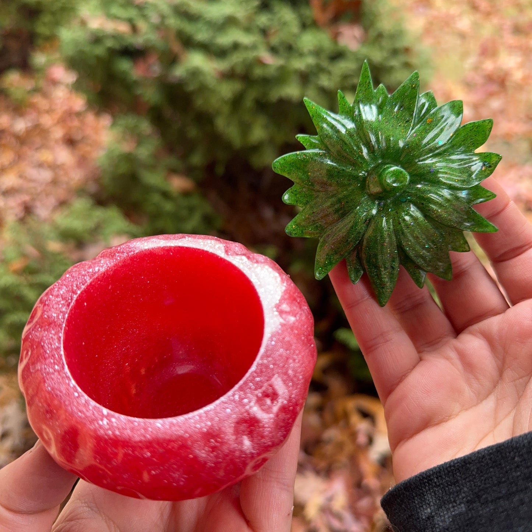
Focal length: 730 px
- Could you estimate how far the green resin lid at (389, 183) is from the camera? A rough figure will do.
- 0.22 metres
- Exceeds 0.037 metres in width: the green resin lid at (389, 183)? Reply YES or NO.
- YES
